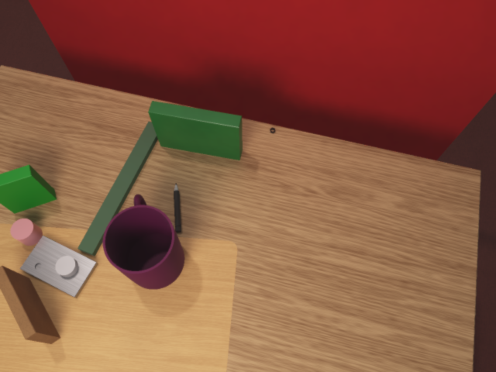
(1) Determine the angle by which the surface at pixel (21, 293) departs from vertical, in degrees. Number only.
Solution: 0
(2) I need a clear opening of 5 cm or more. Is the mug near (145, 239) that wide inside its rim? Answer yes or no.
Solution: Yes.
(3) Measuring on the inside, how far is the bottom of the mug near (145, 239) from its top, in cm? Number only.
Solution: 12
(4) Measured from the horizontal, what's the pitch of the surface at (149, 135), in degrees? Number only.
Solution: 0
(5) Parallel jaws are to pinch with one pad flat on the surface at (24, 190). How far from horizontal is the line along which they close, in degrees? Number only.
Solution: 0
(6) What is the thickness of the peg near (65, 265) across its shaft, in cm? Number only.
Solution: 3
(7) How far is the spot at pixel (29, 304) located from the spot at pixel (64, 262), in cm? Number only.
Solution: 8
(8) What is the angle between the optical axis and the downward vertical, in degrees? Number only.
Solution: 24
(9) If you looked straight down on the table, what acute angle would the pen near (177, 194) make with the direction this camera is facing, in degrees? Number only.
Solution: 7
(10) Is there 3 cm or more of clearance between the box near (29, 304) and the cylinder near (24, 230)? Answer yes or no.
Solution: Yes.
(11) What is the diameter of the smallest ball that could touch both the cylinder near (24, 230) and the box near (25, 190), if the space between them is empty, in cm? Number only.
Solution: 3
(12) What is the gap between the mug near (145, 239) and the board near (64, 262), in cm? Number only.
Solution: 5
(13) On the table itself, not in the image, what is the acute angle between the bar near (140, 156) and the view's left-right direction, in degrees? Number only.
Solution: 69
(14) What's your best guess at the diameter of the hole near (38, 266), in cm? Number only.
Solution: 1
